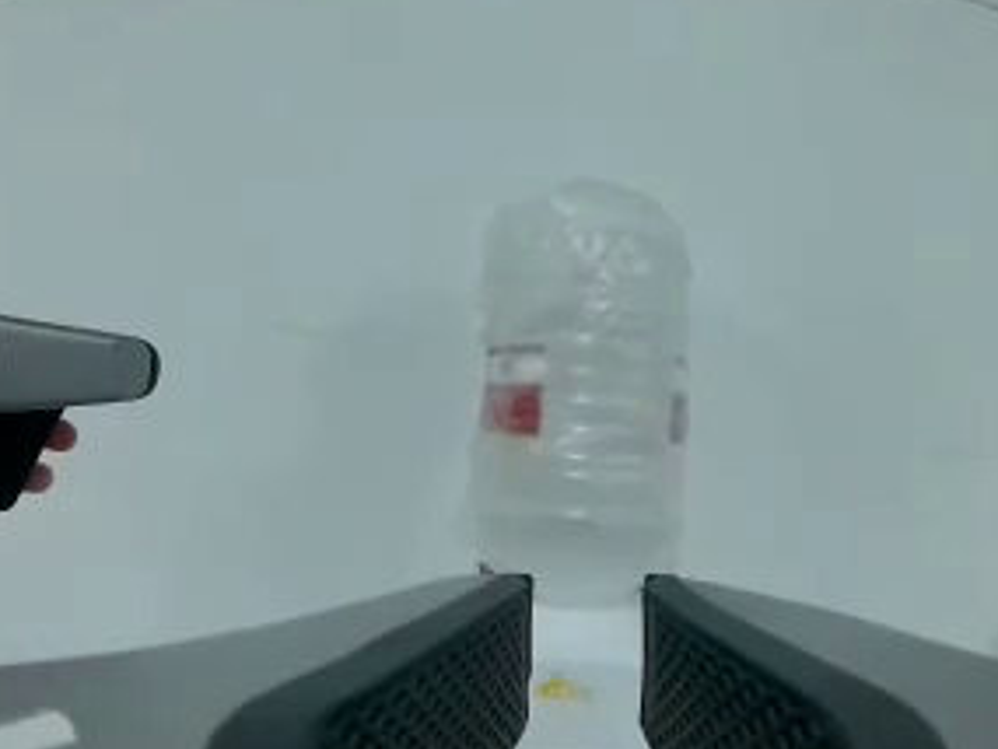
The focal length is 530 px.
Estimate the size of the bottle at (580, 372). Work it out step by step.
True size ≈ 47.6 cm
Edges: (576, 603), (584, 183)
Size in pixels = √((584 - 576)² + (603 - 183)²) = 420 px
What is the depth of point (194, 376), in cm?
78.1
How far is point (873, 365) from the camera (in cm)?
82.2
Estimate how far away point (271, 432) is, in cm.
76.9
